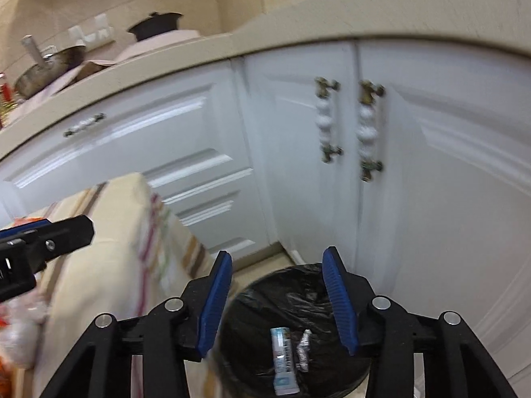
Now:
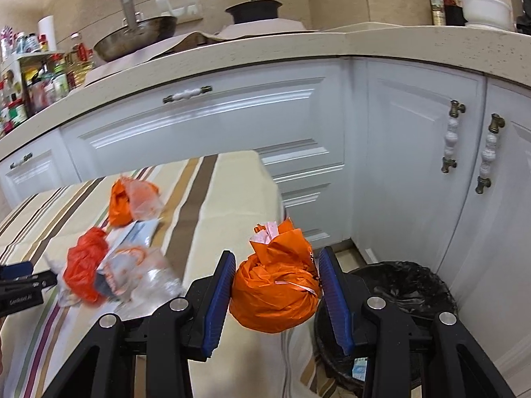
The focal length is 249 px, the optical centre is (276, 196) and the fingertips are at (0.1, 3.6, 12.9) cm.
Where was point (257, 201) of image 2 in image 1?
[115, 228]
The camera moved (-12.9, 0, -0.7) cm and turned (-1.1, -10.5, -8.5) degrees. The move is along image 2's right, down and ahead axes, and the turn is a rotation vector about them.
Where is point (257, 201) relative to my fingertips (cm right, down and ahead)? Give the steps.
In image 1: (115, 228)
Lens distortion: too large to triangulate
Depth ≈ 30.9 cm
Right of the camera = (x − centre x) × depth / focal length = (257 − 276) × 30.9 / 249 = -2.4 cm
Down from the camera = (y − centre y) × depth / focal length = (201 − 196) × 30.9 / 249 = 0.6 cm
From the fingertips = (right, down, depth) − fingertips = (-2.4, 0.6, 30.9) − (0.1, 3.6, 12.9) = (-2.5, -3.0, 18.0) cm
If I closed now, would that point be between the fingertips? no
